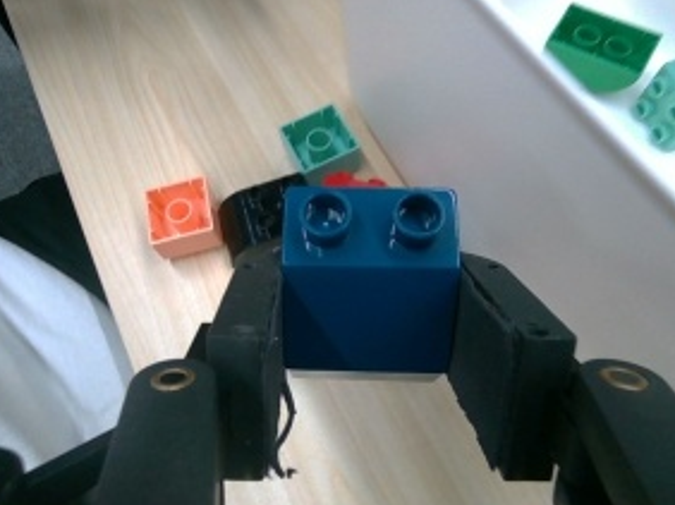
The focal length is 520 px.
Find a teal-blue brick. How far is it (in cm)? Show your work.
Pixel: (367, 238)
Opposite edges: (371, 190), (371, 372)
Size in the image = 372 − 190 = 182 px
Physical size ≈ 3.6 cm
Distance = focal length × physical size ÷ size in the image = 520 × 3.6 ÷ 182 = 10.3 cm
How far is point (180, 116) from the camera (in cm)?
30.6
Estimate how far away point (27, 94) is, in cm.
114.4
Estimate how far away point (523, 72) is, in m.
0.12
